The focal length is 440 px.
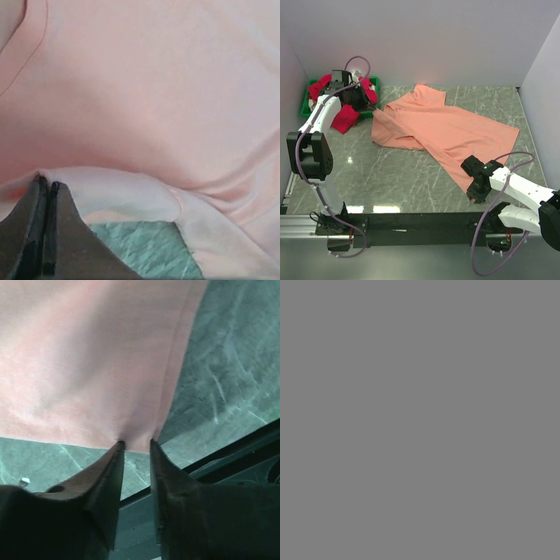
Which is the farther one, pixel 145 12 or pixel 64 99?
pixel 145 12

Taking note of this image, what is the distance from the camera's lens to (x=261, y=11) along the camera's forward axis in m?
0.476

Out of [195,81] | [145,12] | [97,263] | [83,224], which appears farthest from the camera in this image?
[195,81]

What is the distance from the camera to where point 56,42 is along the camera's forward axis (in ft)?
1.032

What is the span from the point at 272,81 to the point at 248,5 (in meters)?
0.104

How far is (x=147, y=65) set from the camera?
0.384 m

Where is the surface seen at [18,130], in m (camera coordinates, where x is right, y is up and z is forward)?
(-0.088, 0.007, 0.311)

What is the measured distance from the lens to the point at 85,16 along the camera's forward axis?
1.069 feet

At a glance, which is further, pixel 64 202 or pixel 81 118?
pixel 81 118

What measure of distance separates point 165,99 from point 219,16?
0.097m

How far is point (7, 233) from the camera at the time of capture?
3.67 inches

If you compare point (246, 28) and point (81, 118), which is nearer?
point (81, 118)

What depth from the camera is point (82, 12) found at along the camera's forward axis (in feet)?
1.060

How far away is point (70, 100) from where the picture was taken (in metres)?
0.336

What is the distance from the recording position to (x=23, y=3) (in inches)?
11.39

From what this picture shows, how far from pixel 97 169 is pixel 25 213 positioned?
0.850 feet

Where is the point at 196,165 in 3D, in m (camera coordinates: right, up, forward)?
(0.057, -0.026, 0.467)

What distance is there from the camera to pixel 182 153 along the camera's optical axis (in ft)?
1.465

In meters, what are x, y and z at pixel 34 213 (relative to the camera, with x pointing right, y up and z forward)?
(-0.027, -0.019, 0.108)

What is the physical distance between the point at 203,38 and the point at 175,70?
44 millimetres

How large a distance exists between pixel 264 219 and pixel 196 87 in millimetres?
249

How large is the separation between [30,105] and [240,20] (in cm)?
24.6

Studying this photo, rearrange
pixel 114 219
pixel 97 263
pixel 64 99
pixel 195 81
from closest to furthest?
pixel 97 263
pixel 64 99
pixel 114 219
pixel 195 81
